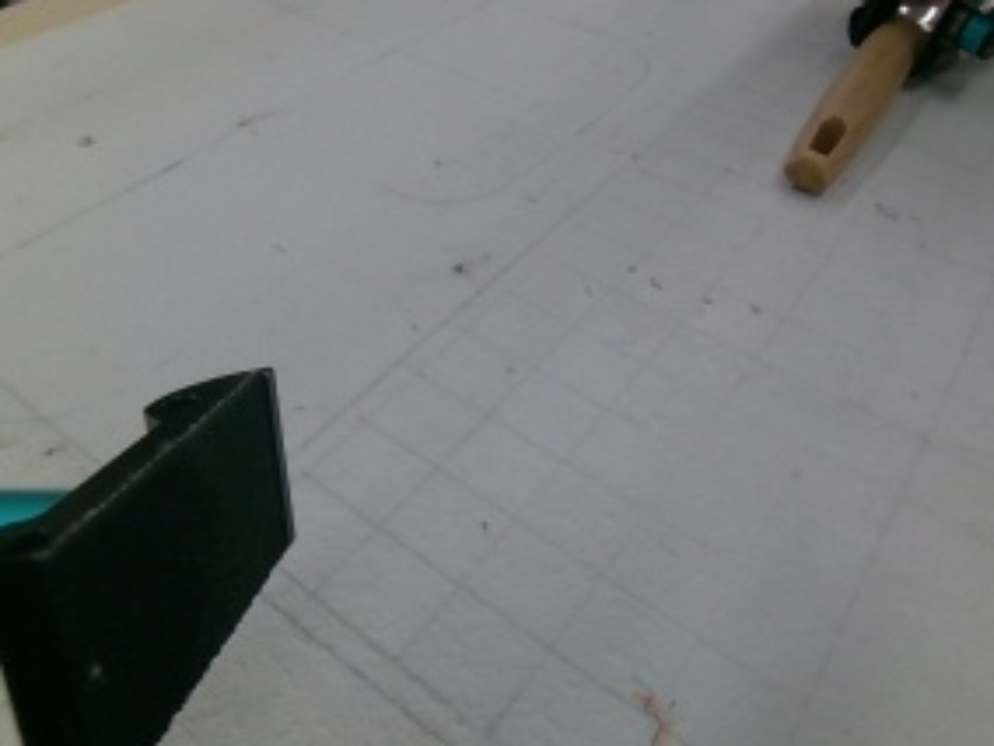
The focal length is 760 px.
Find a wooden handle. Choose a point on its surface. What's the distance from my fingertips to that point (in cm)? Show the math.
Where the fingertips would meet: at (635, 411), depth ≈ 11.4 cm
Wooden handle: at (852, 106), depth ≈ 29.1 cm
Forward = object depth - fingertip depth = 29.1 - 11.4 = 17.7 cm
Right of the fingertips ≈ 9.8 cm
Down from the fingertips ≈ -10.5 cm
Total distance = √(forward² + right² + down²) = √(17.7² + 9.8² + (-10.5)²) = 22.8 cm
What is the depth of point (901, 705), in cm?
14.7
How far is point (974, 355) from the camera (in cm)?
21.8
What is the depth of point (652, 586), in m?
0.16
